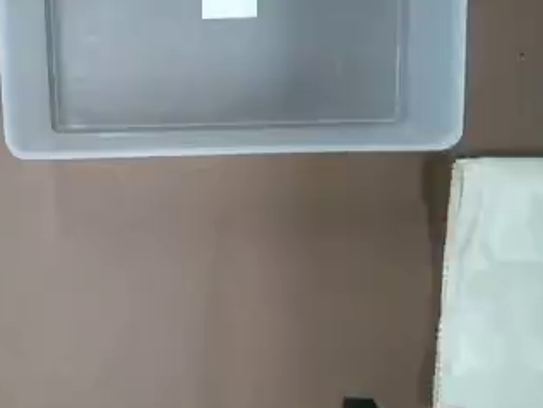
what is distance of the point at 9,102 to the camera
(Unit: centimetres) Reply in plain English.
Relative to the camera, the point at 9,102 sits at a depth of 44.9 cm.
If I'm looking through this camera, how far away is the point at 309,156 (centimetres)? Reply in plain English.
The point at 309,156 has a depth from the camera of 57.8 cm.
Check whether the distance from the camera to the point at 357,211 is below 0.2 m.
nope
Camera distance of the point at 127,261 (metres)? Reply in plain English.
From where the picture was taken, the point at 127,261 is about 0.574 m away.
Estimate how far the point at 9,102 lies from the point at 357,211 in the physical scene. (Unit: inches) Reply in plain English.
Straight-line distance, the point at 357,211 to the point at 9,102: 12.0 in.
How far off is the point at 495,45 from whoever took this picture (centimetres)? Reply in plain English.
The point at 495,45 sits 58.1 cm from the camera.
